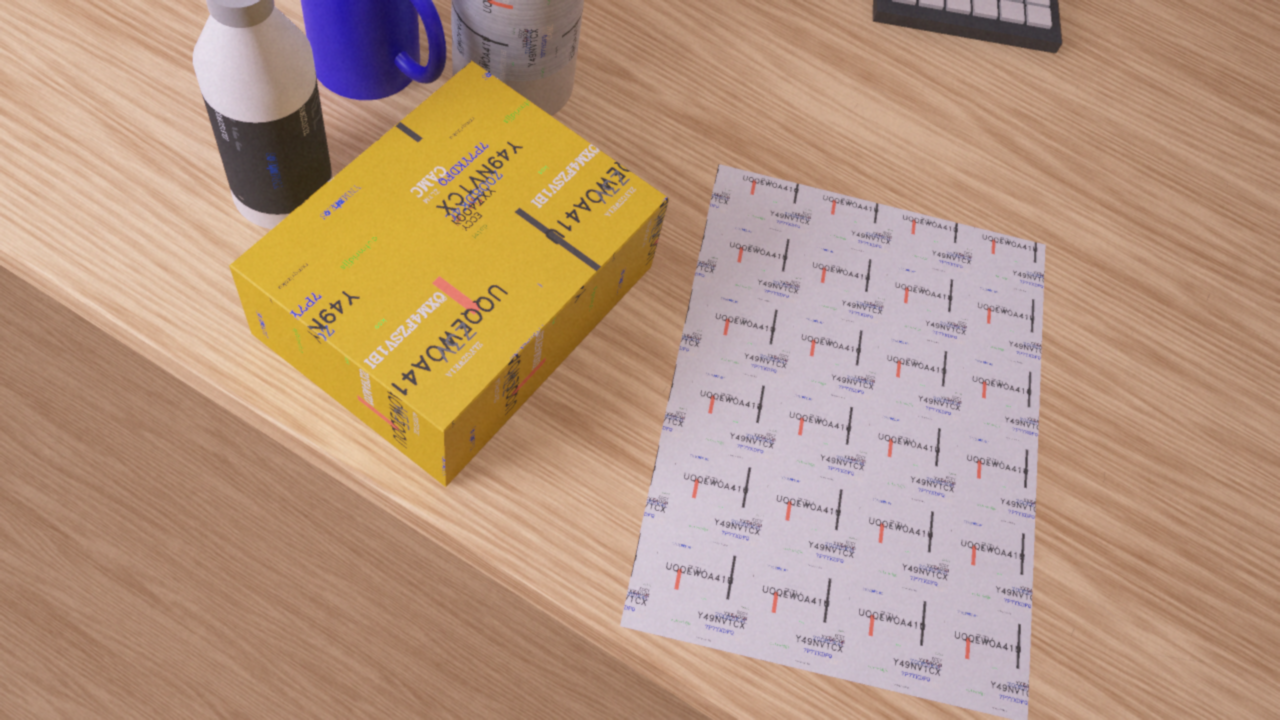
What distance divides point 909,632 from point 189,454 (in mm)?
1146

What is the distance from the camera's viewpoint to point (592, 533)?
1.978 ft

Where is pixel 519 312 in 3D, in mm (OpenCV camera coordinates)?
(-59, -23, 577)

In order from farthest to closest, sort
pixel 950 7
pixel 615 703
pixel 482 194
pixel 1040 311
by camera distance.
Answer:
pixel 615 703
pixel 950 7
pixel 1040 311
pixel 482 194

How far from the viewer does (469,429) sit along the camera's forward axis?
0.574 meters

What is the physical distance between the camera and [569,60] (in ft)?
2.277

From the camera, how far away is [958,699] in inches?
23.12

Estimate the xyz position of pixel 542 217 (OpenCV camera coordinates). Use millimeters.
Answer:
(-50, -74, 604)

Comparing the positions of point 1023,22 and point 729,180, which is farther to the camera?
point 1023,22

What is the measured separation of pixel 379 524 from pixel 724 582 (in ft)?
3.172

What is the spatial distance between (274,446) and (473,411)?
103.6 centimetres

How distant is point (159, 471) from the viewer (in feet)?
4.857

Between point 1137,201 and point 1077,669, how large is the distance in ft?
1.044

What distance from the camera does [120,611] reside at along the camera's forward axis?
1.395 m

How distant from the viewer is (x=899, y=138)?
754 millimetres

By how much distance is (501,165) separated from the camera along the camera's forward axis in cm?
61.6

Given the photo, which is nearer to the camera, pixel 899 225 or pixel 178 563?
pixel 899 225
